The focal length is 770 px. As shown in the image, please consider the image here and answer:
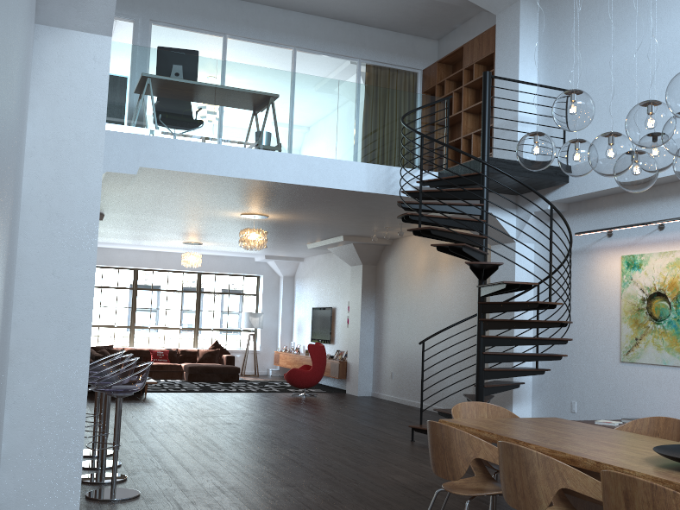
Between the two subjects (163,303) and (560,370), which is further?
(163,303)

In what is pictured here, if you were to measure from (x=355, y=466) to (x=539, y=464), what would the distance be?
4.17 m

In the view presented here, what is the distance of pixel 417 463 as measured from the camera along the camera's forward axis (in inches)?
301

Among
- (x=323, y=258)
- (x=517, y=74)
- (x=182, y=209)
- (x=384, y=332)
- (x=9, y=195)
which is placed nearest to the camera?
(x=9, y=195)

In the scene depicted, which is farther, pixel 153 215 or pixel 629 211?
pixel 153 215

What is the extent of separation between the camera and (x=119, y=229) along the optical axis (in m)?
14.5

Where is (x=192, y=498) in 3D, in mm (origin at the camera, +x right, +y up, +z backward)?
(-1123, -1860, -5889)

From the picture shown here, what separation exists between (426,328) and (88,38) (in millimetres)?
10237

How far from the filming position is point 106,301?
18774 mm

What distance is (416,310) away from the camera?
1334cm

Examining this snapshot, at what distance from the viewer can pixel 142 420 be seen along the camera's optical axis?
10228 millimetres

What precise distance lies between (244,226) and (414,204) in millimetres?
5215

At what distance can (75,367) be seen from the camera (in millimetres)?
3134

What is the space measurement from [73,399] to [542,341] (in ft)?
20.4

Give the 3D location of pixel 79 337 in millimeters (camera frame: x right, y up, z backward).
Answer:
(-1056, -337, -3147)

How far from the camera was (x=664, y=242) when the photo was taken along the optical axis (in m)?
8.05

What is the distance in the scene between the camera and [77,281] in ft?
10.4

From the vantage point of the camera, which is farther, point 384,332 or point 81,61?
point 384,332

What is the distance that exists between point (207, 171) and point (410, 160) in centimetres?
260

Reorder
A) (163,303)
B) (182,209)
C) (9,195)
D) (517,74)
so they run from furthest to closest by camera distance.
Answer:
(163,303) → (182,209) → (517,74) → (9,195)

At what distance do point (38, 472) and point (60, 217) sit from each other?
1014mm

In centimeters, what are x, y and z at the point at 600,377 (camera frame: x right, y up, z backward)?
(304, -143, -884)

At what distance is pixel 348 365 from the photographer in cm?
1528
